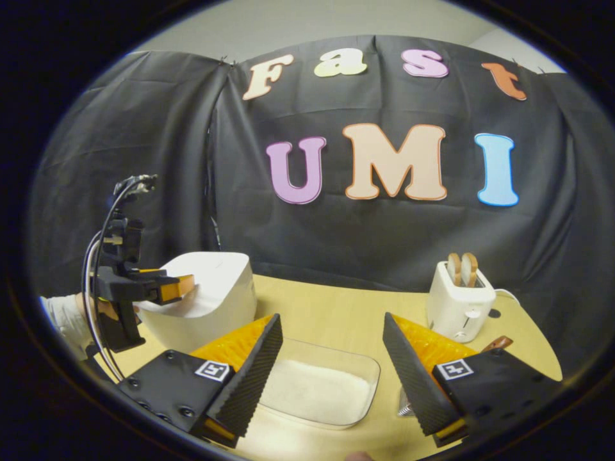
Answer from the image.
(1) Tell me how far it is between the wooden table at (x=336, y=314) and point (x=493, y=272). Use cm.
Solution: about 65.1 centimeters
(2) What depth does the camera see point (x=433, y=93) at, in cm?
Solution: about 52.9 centimeters
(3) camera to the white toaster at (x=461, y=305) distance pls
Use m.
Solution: about 0.312 meters
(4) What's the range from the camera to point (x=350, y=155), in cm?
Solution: about 72.2 centimeters
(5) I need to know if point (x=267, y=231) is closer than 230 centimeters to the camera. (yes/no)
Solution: yes
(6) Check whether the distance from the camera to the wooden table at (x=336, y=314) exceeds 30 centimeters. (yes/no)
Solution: yes
